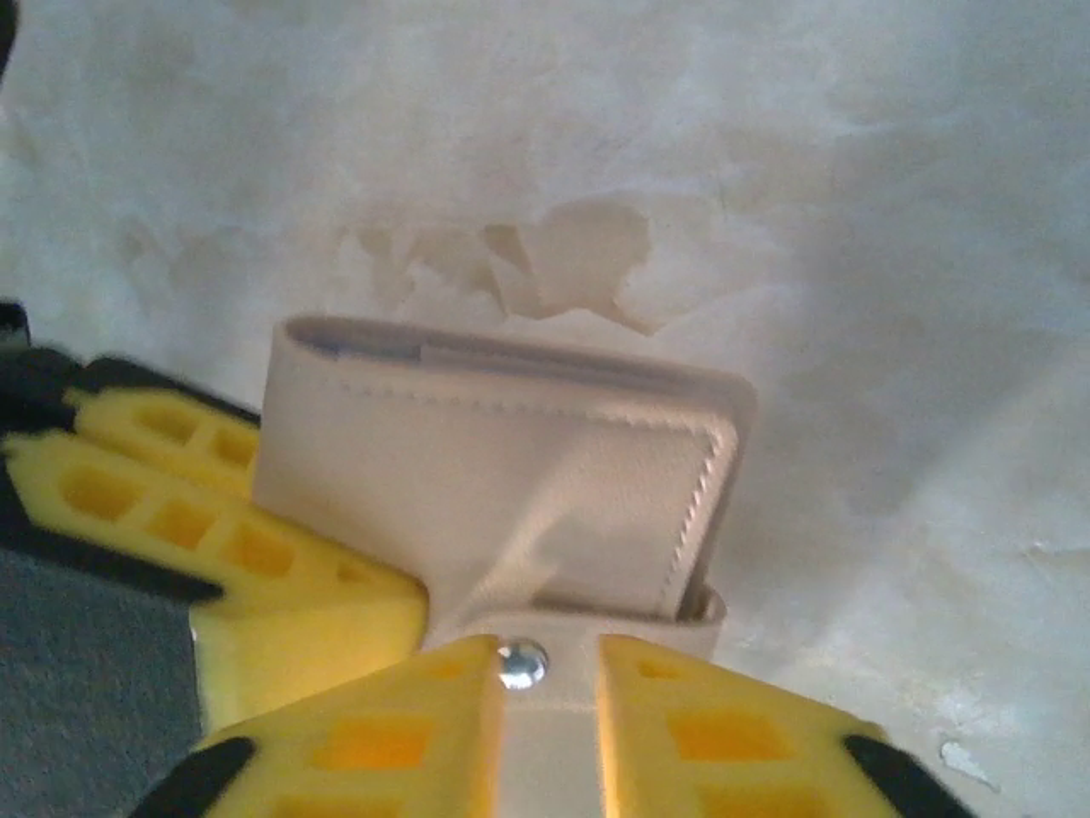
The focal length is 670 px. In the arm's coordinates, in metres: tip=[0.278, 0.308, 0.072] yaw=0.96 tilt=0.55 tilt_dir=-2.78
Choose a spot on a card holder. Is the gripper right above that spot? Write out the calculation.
Card holder: pixel (494, 486)
Spot straight below the gripper: (599, 616)
Gap right in the image ~ -0.012 m
Gap up in the image ~ 0.023 m
Image right, in the arm's axes = (cos(yaw), sin(yaw)) = (cos(0.96), sin(0.96)) = (0.574, 0.819)
Image up, in the arm's axes = (-sin(yaw), cos(yaw)) = (-0.819, 0.574)
Move = gap right * image right + gap up * image up = -0.012 * (0.574, 0.819) + 0.023 * (-0.819, 0.574) = (-0.026, 0.003) m
Goal = tip + move = (0.278, 0.308) + (-0.026, 0.003) = (0.252, 0.311) m
Length of the move = sqrt((-0.026)**2 + 0.003**2) = 0.026 m
Lined up (within 0.02 m)? 0.026 >= 0.02, so no
